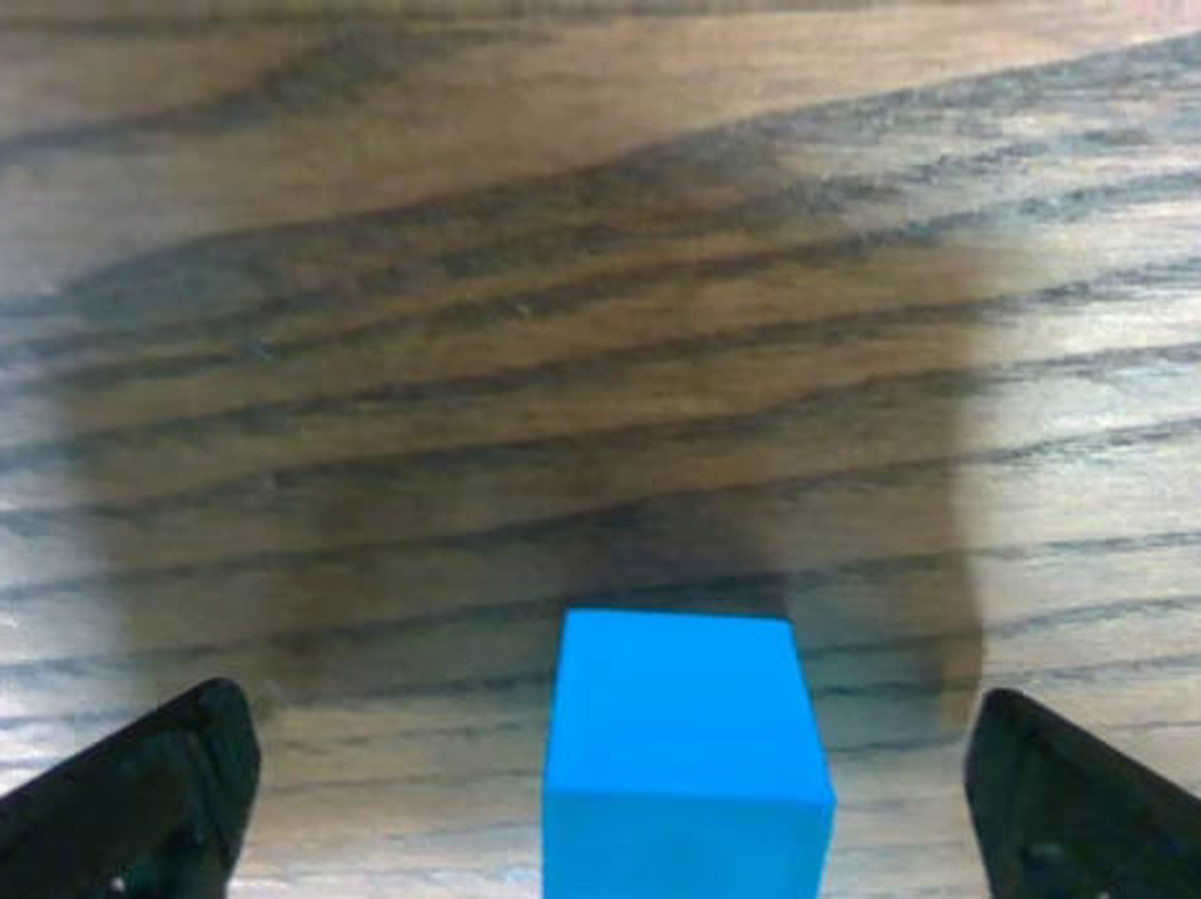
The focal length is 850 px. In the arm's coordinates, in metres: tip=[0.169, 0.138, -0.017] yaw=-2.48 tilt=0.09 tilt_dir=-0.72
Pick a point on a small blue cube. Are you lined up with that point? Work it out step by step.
Small blue cube: pixel (689, 794)
Going straight down, the gripper lands at: (609, 731)
Offset right in the image ≈ 0.007 m
Offset up in the image ≈ 0.014 m, ignoring height (the point only appears below the landing spot because of the viewpoint)
Image right, in the arm's axes = (cos(yaw), sin(yaw)) = (cos(-2.48), sin(-2.48)) = (-0.789, -0.614)
Image up, in the arm's axes = (-sin(yaw), cos(yaw)) = (0.614, -0.789)
Move = offset right × image right + offset up × image up = 0.007 × (-0.789, -0.614) + 0.014 × (0.614, -0.789) = (0.003, -0.015) m
Goal = tip + move = (0.169, 0.138) + (0.003, -0.015) = (0.172, 0.123) m
Distance to move = √(0.003² + (-0.015)²) = 0.015 m
Lined up (within 0.02 m)? 0.015 < 0.02, so yes
